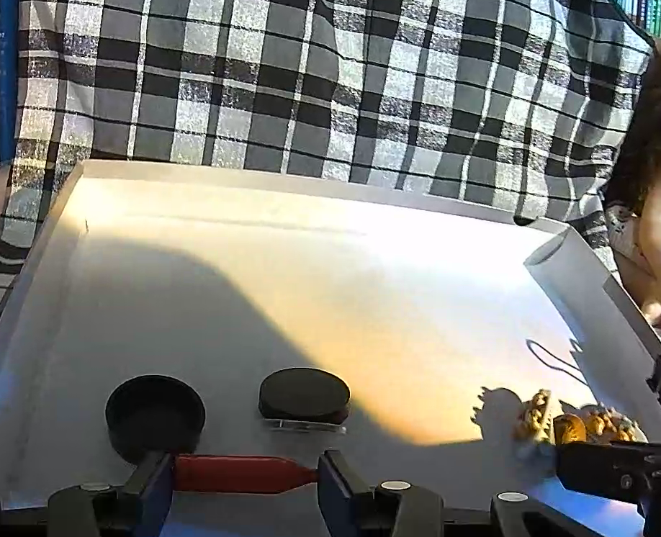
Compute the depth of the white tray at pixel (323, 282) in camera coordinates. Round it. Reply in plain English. The white tray at pixel (323, 282) appears at a camera distance of 10 inches.
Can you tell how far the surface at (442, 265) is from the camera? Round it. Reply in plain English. Relative to the camera, the surface at (442, 265) sits at a depth of 12 inches.
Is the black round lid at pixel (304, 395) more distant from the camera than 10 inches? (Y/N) N
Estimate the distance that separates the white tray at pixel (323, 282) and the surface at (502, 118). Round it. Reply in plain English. A string stretched from the white tray at pixel (323, 282) to the surface at (502, 118) would measure 6 inches.
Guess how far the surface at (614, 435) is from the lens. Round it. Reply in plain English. The camera sees the surface at (614, 435) at a depth of 8 inches.
